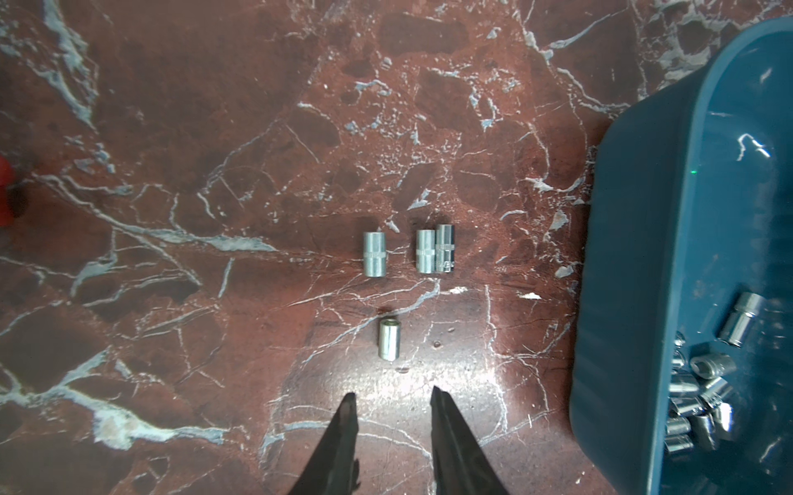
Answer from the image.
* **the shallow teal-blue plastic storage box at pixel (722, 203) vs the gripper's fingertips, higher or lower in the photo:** Higher
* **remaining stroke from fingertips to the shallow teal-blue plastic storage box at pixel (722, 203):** 0.12 m
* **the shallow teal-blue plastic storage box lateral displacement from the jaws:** Right 0.23 m
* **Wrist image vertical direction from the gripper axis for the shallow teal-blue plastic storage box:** Up
